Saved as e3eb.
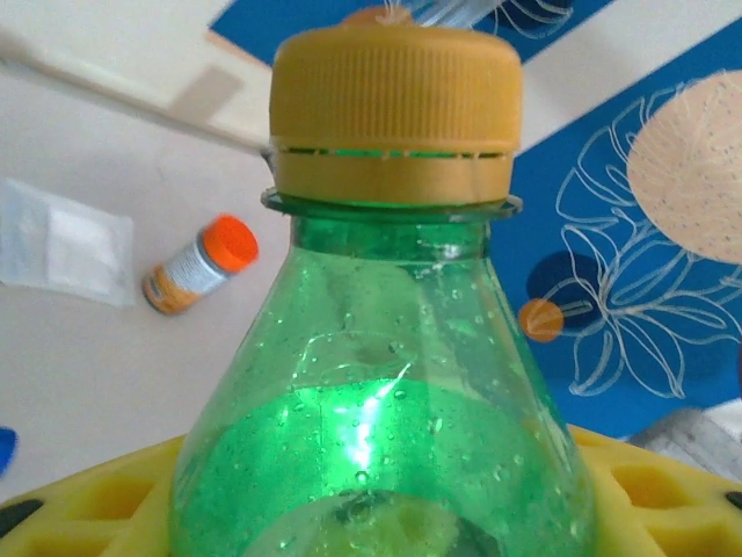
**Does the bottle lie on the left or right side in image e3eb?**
left

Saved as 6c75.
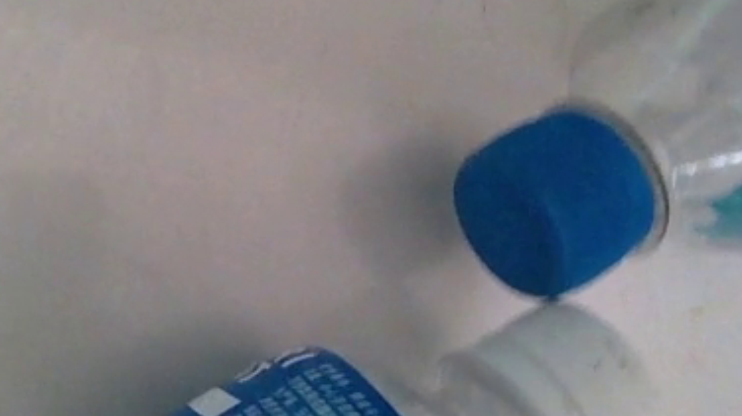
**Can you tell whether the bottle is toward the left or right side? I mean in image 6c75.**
right

